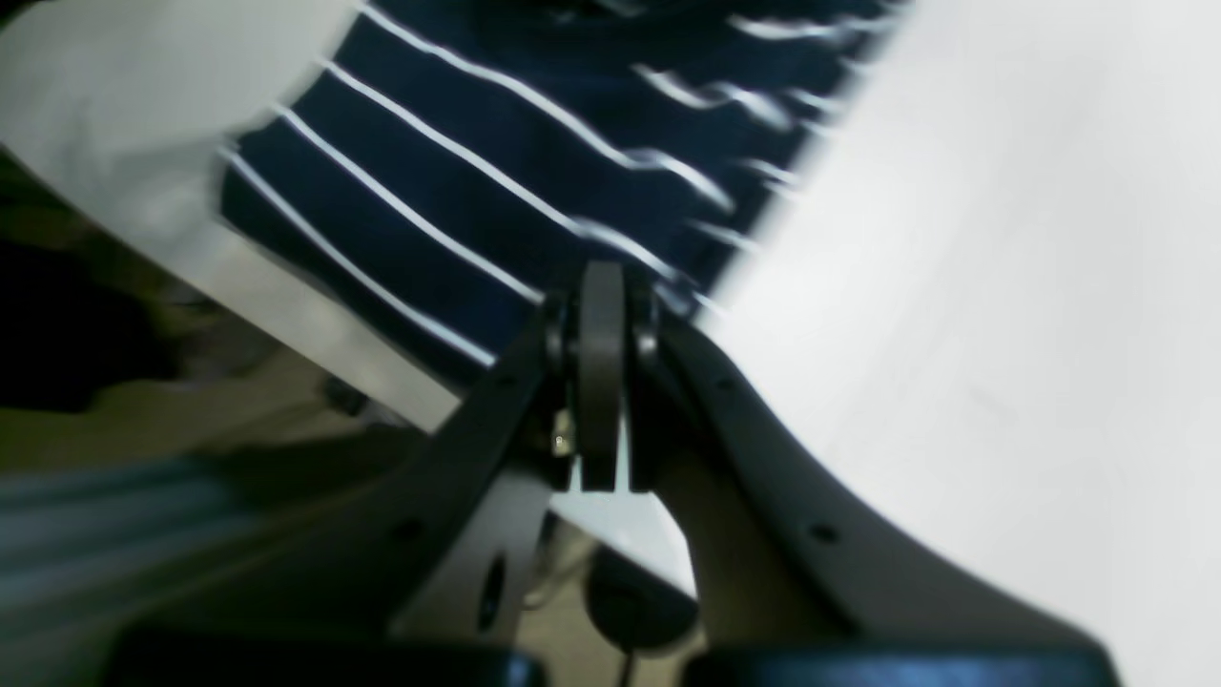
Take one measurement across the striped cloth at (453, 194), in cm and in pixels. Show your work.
Physical size ≈ 25.4 cm
Opposite edges: (222, 194), (773, 194)
Apparent size = 773 − 222 = 551 px
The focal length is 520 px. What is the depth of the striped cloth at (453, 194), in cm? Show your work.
Depth = focal length × physical size ÷ apparent size = 520 × 25.4 ÷ 551 = 24.0 cm
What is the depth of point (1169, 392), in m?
0.192
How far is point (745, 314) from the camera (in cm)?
21.4
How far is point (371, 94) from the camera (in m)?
0.240
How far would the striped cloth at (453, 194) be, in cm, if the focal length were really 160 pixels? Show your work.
Depth = focal length × physical size ÷ apparent size = 160 × 25.4 ÷ 551 = 7.4 cm
